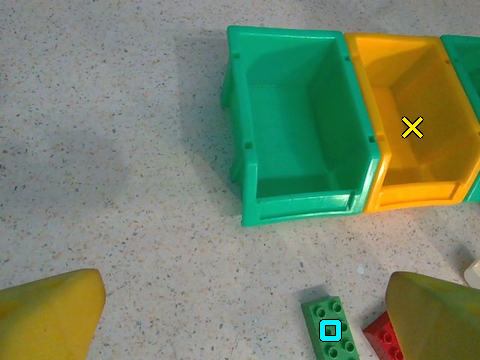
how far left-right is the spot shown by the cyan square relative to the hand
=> 0.075 meters to the right.
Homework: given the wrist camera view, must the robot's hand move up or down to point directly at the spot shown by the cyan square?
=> Down.
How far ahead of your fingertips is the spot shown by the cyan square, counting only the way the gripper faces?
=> About 0.098 meters.
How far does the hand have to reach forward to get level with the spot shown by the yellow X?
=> About 0.283 meters.
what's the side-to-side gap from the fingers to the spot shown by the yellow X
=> 0.206 meters to the right.
